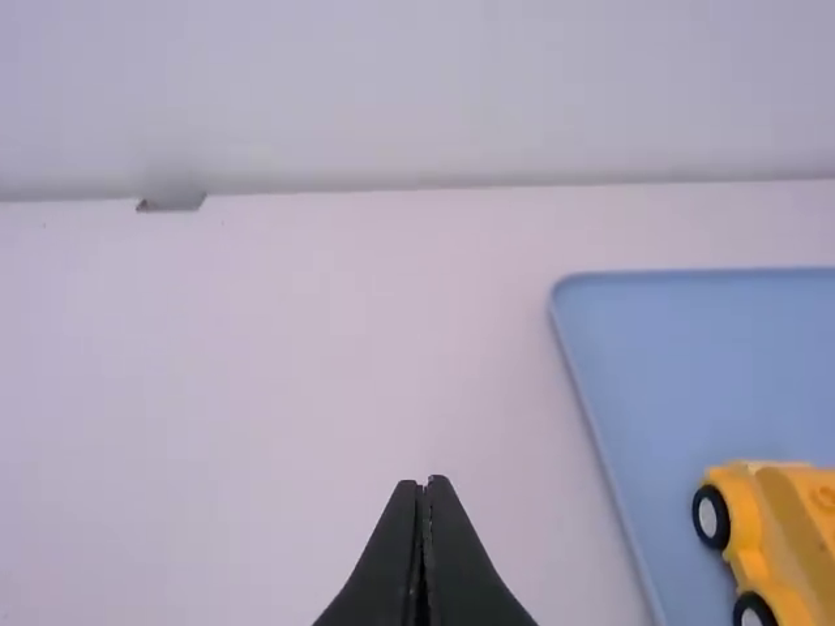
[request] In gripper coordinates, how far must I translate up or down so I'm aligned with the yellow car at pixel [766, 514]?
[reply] down by 9.4 centimeters
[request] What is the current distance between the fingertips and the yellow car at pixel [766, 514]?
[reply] 19.3 centimeters
